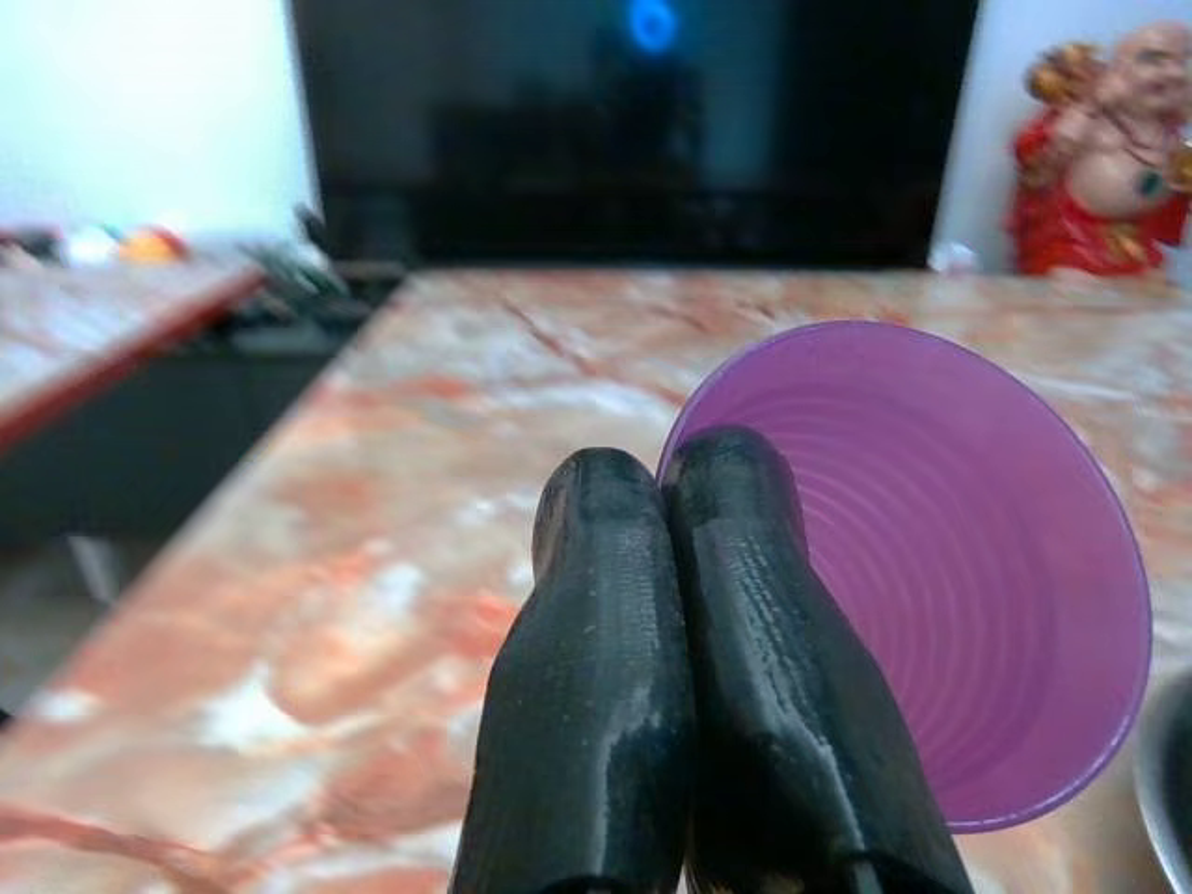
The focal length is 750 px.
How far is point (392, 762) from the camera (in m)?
0.25
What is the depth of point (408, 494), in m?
0.42
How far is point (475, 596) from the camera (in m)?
0.33
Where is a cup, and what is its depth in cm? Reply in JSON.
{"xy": [939, 559], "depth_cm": 14.3}
